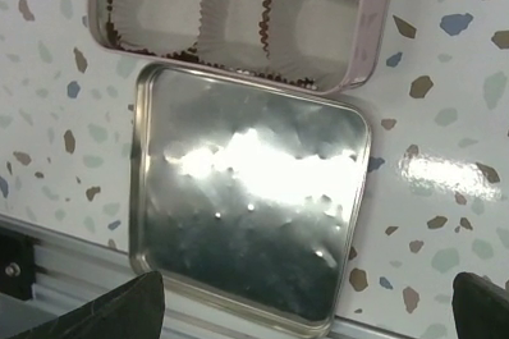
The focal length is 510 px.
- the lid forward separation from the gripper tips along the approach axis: 191 mm.
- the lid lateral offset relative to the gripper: 46 mm to the left.
